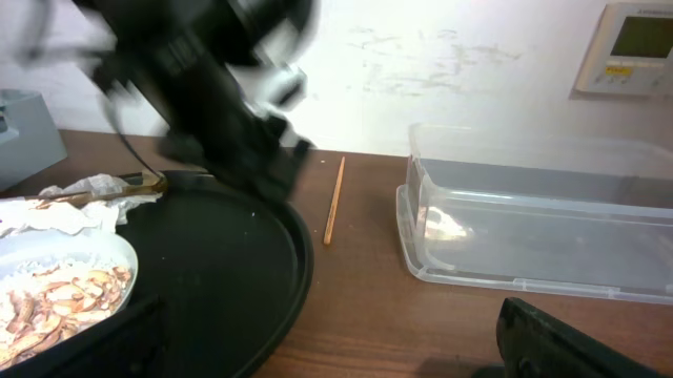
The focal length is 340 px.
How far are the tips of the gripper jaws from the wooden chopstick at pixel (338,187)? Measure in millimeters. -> 417 millimeters
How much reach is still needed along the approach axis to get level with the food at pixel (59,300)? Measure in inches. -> 5.9 inches
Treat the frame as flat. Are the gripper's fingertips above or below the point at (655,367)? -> above
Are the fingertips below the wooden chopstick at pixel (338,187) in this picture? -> yes
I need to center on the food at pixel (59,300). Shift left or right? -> left
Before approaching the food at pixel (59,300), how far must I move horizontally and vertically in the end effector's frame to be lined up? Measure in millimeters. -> 235 millimeters to the left, then 137 millimeters down
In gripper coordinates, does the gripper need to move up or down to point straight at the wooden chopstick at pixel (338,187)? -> down
